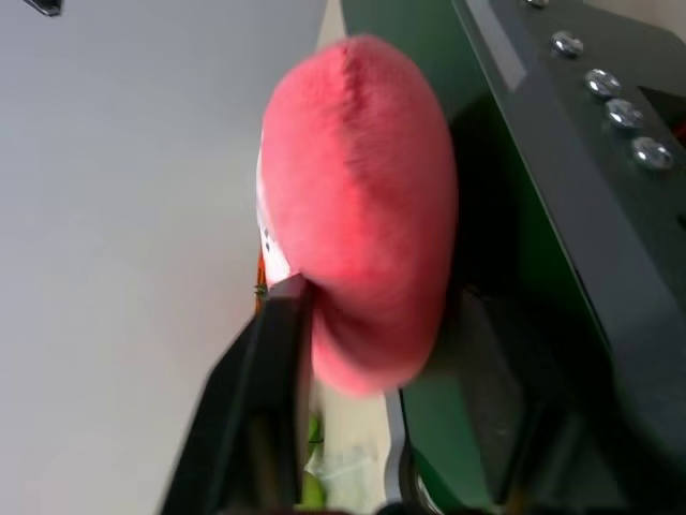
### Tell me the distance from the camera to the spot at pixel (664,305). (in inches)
2.5 inches

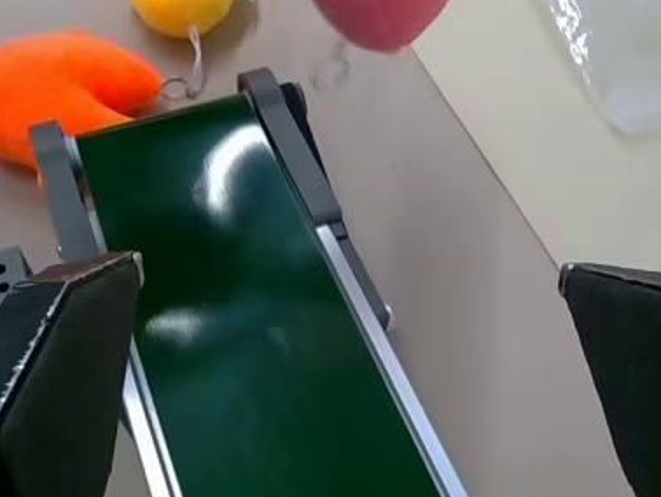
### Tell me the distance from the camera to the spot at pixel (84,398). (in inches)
2.9 inches

